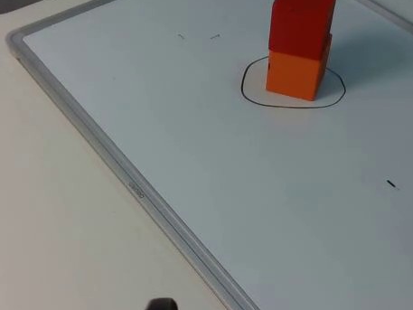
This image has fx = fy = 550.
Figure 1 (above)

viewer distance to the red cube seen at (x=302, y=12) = 0.504 meters
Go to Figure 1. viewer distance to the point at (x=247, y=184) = 0.496 meters
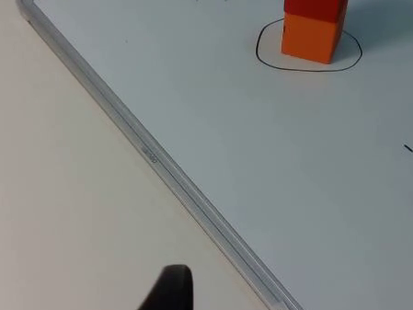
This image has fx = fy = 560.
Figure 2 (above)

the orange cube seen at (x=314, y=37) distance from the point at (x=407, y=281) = 0.247 meters
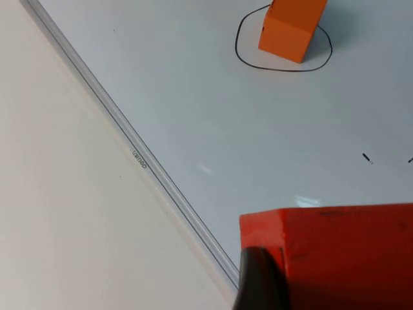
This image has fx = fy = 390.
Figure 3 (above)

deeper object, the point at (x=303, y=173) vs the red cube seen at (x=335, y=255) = the point at (x=303, y=173)
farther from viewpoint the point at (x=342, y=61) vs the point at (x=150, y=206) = the point at (x=342, y=61)
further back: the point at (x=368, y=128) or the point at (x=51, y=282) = the point at (x=368, y=128)
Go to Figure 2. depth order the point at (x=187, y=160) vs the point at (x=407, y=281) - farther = the point at (x=187, y=160)
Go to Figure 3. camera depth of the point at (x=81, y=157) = 0.402 meters
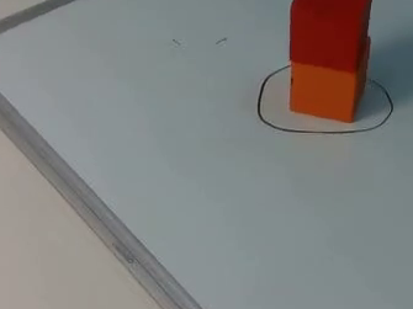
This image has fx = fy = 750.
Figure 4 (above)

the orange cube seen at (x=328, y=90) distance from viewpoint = 0.566 meters
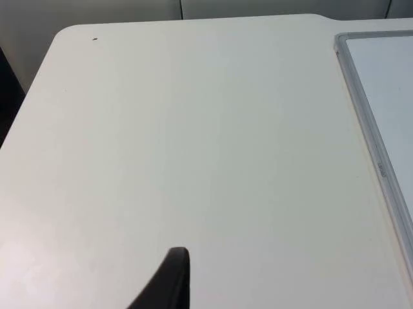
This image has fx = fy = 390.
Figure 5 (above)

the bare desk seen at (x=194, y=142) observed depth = 0.537 meters
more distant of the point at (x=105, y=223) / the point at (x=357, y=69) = the point at (x=357, y=69)
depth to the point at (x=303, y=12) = 0.784 meters
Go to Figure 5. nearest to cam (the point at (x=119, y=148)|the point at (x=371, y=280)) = the point at (x=371, y=280)
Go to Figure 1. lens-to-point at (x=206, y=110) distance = 0.565 meters
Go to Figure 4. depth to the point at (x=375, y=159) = 0.554 meters
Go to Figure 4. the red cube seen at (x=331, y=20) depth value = 0.524 meters
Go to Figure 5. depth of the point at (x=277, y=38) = 0.686 meters
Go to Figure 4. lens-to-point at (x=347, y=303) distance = 0.470 meters
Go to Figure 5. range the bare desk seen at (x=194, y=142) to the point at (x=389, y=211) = 0.252 meters
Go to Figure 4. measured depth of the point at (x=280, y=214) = 0.524 meters
